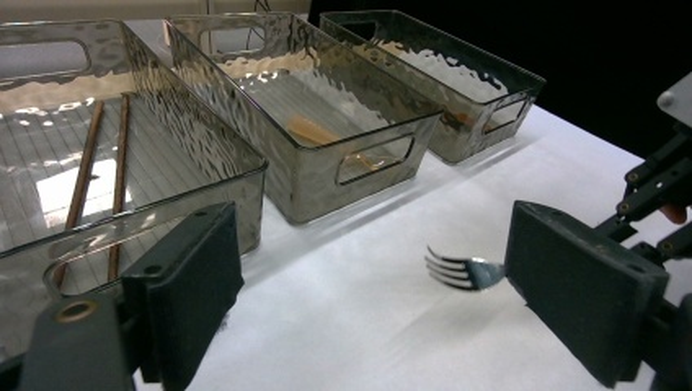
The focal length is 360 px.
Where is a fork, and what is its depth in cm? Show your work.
Location: (472, 274)
Edge pixels: (426, 264), (500, 280)
Size in the image = sqrt((500 - 426)**2 + (280 - 264)**2) = 76 px
Real size ~ 5.3 cm
Depth = focal length * real size / size in the image = 360 * 5.3 / 76 = 25.1 cm
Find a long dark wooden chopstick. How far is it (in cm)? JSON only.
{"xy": [92, 136], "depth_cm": 30.6}
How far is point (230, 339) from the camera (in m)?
0.21
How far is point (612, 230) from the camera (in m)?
0.24
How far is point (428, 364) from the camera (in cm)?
21.7
